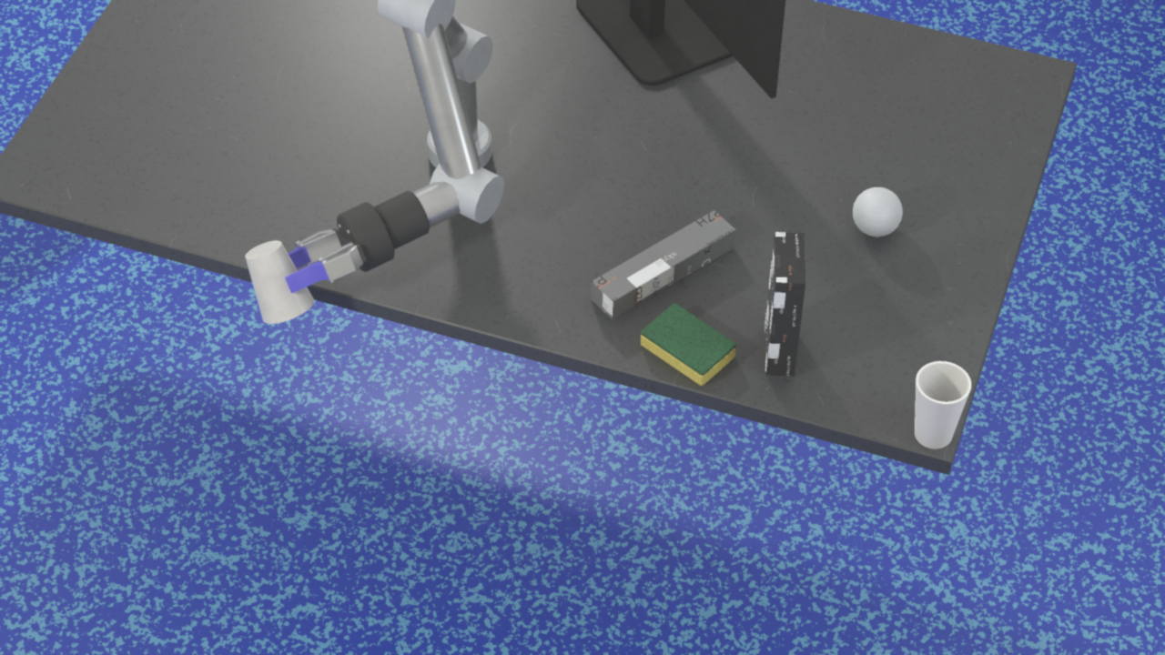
Query: depth of the box located at x=785, y=303
Use meters. A rough figure will do.
Result: 3.0m.
Query: Give me the range from the camera to the cup located at x=939, y=402. Use meters. A rough figure will do.
Result: 2.9m.
Query: Along the viewing direction, how far away is the sponge located at x=688, y=344 in meters? A rough figure will do.
Result: 3.1m.
Query: How much farther off is pixel x=967, y=436 than pixel x=856, y=222 in meters? A rough figure will do.
Result: 0.8m.
Query: Depth reading at pixel x=434, y=430 in meters? A rough figure will do.
Result: 4.0m.
Query: How far is pixel x=937, y=408 from me, looking through this camera in meters? A rough figure will do.
Result: 2.9m.
Query: Is pixel x=885, y=230 less than 1.5m from the camera?
Result: No.
